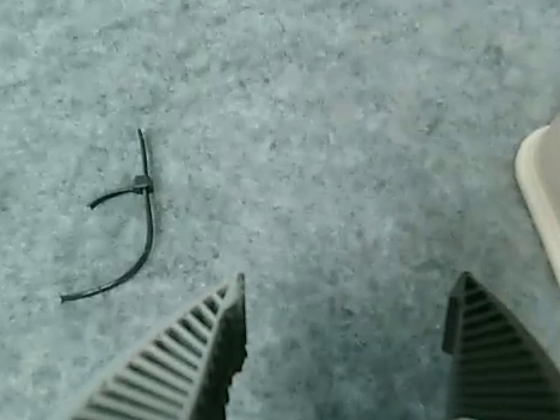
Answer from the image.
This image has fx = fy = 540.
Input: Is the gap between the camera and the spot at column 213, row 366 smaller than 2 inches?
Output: no
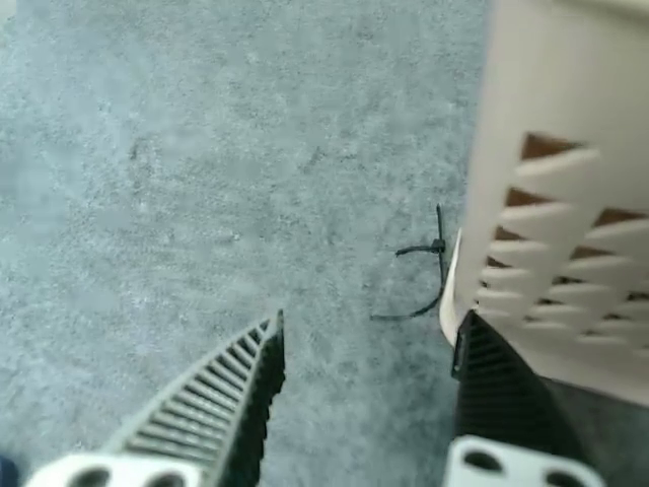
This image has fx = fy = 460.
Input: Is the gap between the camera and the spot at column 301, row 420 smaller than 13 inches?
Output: yes
